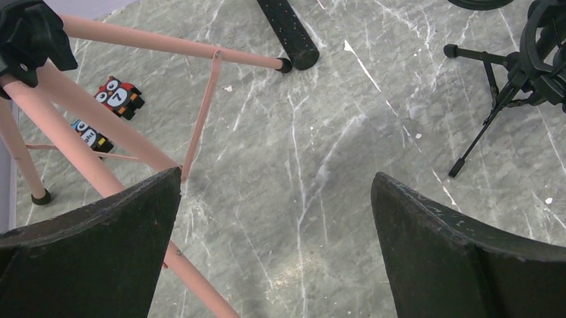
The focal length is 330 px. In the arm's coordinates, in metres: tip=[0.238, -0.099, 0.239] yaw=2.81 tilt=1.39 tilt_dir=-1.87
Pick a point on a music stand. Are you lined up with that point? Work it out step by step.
Music stand: pixel (17, 35)
Spot straight below the gripper: (315, 255)
Offset right in the image: about -0.134 m
Offset up in the image: about 0.071 m
Image right, in the arm's axes = (cos(yaw), sin(yaw)) = (cos(2.81), sin(2.81)) = (-0.946, 0.326)
Image up, in the arm's axes = (-sin(yaw), cos(yaw)) = (-0.326, -0.946)
Move = offset right * image right + offset up * image up = -0.134 * (-0.946, 0.326) + 0.071 * (-0.326, -0.946) = (0.104, -0.111) m
New position = tip + move = (0.238, -0.099) + (0.104, -0.111) = (0.342, -0.210) m
Distance to move = sqrt(0.104^2 + (-0.111)^2) = 0.152 m
Lined up (within 0.02 m)? 0.152 >= 0.02, so no
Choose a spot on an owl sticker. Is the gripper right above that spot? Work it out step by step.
Owl sticker: pixel (118, 94)
Spot straight below the gripper: (315, 255)
Offset right in the image: about -0.277 m
Offset up in the image: about 0.222 m
Image right, in the arm's axes = (cos(yaw), sin(yaw)) = (cos(2.81), sin(2.81)) = (-0.946, 0.326)
Image up, in the arm's axes = (-sin(yaw), cos(yaw)) = (-0.326, -0.946)
Move = offset right * image right + offset up * image up = -0.277 * (-0.946, 0.326) + 0.222 * (-0.326, -0.946) = (0.190, -0.300) m
New position = tip + move = (0.238, -0.099) + (0.190, -0.300) = (0.428, -0.399) m
Distance to move = sqrt(0.190^2 + (-0.300)^2) = 0.355 m
Lined up (within 0.02 m)? 0.355 >= 0.02, so no
